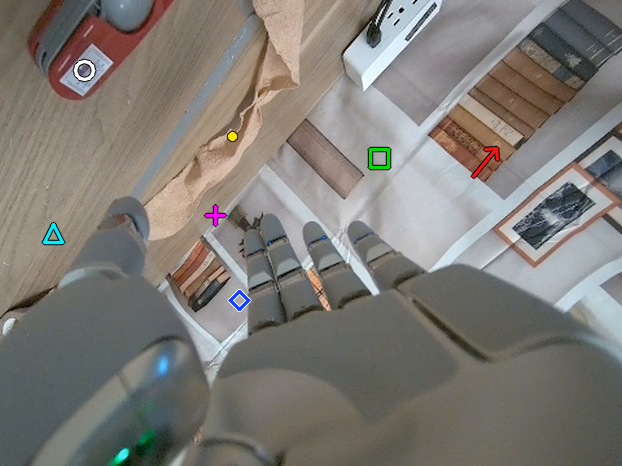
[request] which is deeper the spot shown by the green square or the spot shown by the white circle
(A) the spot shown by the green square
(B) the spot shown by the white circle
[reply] (A) the spot shown by the green square
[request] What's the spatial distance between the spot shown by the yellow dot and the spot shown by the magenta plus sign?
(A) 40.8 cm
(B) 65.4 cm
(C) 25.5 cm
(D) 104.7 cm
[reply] (C) 25.5 cm
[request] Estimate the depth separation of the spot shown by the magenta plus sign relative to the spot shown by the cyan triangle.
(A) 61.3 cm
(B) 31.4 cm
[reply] (B) 31.4 cm
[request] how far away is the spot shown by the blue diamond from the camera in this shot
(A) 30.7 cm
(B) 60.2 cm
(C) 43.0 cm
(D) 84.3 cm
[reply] (B) 60.2 cm
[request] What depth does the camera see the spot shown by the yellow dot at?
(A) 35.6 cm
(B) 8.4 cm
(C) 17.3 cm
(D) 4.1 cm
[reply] (A) 35.6 cm
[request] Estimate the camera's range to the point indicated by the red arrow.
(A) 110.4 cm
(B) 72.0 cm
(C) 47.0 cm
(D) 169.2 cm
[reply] (C) 47.0 cm
